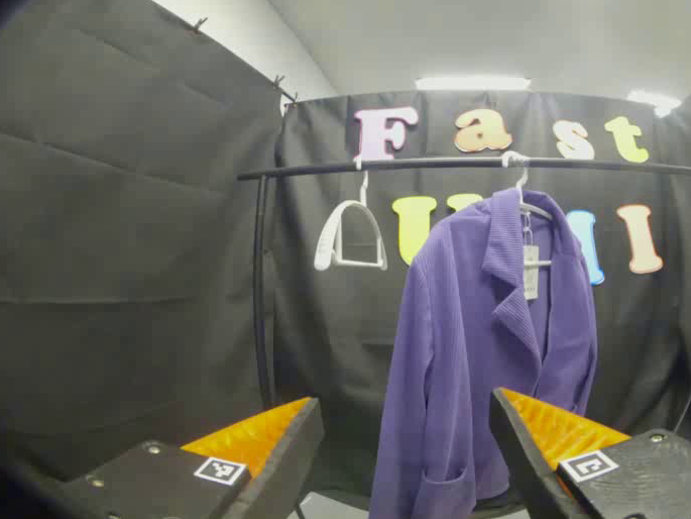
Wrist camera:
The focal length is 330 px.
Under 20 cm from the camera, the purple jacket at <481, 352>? no
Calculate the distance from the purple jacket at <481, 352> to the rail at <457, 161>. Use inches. approx. 13.5 in
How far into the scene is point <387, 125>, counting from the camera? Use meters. approx. 1.315 m
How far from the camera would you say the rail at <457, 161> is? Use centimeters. approx. 48.2 cm
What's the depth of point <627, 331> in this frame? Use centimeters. approx. 78.8 cm
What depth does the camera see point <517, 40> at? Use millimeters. approx. 1689 mm
